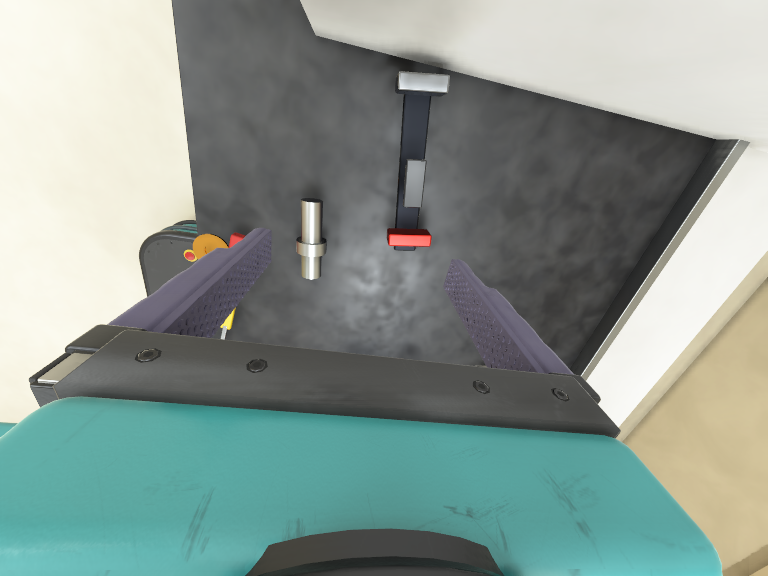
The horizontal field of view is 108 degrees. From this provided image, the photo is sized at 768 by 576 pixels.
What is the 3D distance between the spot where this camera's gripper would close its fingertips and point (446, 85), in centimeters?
25.7

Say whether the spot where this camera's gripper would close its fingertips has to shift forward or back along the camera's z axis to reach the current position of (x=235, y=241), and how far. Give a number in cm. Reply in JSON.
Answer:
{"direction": "forward", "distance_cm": 20.3}

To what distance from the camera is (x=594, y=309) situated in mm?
540

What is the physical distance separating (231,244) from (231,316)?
14.1 cm

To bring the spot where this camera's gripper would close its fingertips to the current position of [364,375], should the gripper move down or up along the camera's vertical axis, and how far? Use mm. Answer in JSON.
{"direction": "down", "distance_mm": 43}

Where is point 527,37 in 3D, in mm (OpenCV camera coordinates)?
(115, -201, 226)

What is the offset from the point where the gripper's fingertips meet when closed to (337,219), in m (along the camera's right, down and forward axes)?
(-0.055, -0.084, 0.222)

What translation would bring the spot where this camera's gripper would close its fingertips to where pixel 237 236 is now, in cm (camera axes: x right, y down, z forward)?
(-19.7, -5.4, 20.1)

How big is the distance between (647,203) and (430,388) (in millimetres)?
578

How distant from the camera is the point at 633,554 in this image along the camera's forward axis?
0.05 m

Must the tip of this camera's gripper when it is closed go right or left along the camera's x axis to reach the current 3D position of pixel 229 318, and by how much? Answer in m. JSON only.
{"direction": "left", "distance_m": 0.252}

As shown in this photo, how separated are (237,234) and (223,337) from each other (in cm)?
20.3

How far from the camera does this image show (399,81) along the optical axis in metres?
0.32

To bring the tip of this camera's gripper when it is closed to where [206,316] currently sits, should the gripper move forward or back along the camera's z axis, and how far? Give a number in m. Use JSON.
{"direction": "back", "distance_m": 0.092}

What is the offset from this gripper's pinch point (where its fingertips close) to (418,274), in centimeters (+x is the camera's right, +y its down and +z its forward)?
(7.4, -0.3, 27.4)

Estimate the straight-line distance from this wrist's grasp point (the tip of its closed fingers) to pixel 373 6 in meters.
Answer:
0.21

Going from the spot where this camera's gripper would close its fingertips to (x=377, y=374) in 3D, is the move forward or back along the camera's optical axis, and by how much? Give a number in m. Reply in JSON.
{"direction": "back", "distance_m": 0.133}

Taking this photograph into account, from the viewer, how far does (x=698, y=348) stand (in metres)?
1.84

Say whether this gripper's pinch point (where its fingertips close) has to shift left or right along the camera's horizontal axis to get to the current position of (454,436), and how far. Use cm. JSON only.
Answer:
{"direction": "right", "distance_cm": 3.0}

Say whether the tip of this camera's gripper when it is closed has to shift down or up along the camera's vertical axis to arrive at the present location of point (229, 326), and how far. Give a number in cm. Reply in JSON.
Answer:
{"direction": "down", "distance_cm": 8.8}
